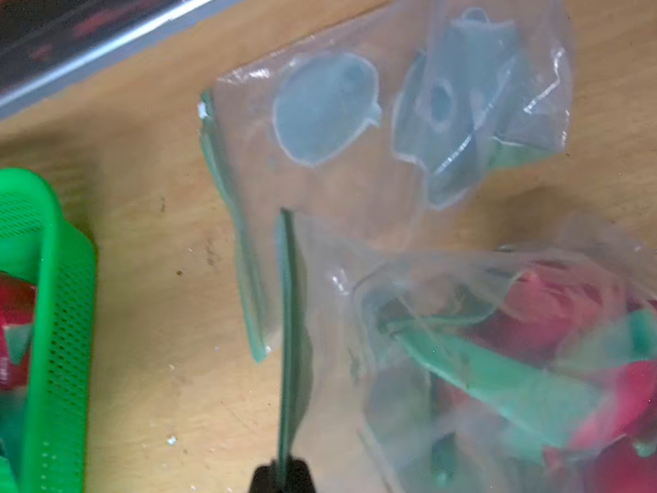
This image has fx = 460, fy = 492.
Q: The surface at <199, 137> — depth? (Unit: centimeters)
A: 44 cm
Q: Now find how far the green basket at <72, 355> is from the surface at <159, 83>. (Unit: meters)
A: 0.28 m
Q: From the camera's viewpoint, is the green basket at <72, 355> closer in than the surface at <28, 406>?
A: no
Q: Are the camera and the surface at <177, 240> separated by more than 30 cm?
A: yes
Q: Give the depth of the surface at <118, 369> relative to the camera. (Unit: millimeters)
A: 410 mm
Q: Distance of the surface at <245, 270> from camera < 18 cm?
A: no
